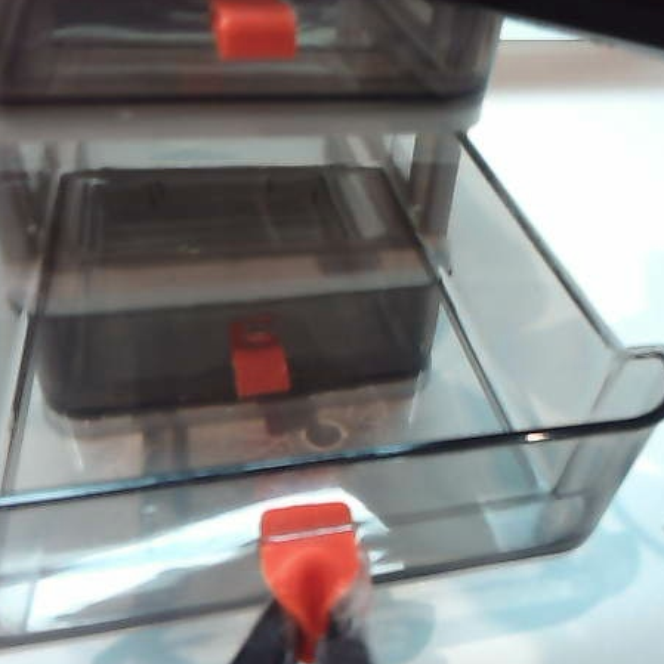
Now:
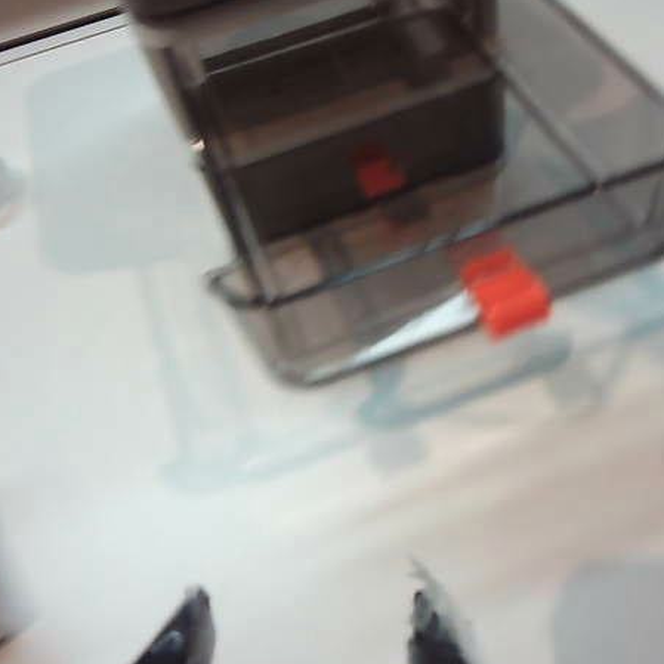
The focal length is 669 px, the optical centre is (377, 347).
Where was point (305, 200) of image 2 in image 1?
[152, 374]
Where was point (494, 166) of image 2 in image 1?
[413, 384]
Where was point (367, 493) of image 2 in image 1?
out of view
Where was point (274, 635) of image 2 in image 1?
out of view
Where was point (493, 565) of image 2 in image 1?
out of view
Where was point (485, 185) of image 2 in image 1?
[395, 404]
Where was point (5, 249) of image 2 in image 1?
out of view
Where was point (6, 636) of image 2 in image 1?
out of view
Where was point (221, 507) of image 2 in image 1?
out of view
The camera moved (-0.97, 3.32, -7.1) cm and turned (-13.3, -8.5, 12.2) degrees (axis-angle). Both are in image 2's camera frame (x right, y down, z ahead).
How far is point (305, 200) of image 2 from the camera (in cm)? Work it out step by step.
Match in image 1: (152, 374)
Lens distortion: small
Without the rotation = (152, 374) rotated by (13.3, 8.5, -12.2) degrees = (250, 256)
Disparity in y = 256 - 200 = 56 px
Pixels from centre = 256 - 347 = -91 px
Depth = (focal length × move down - pixels from centre × move ahead) / disparity = (669 × 3.32 - (-91) × (-7.1)) / 56 = (2221.08 - 646.1) / 56 = 1574.98 / 56 = 28.1 cm
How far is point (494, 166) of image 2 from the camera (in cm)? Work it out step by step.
Match in image 1: (413, 384)
Lens distortion: small
Without the rotation = (413, 384) rotated by (13.3, 8.5, -12.2) degrees = (506, 208)
Disparity in y = 208 - 166 = 42 px
Pixels from centre = 208 - 347 = -139 px
Depth = (focal length × move down - pixels from centre × move ahead) / disparity = (669 × 3.32 - (-139) × (-7.1)) / 42 = (2221.08 - 986.9) / 42 = 1234.18 / 42 = 29.4 cm
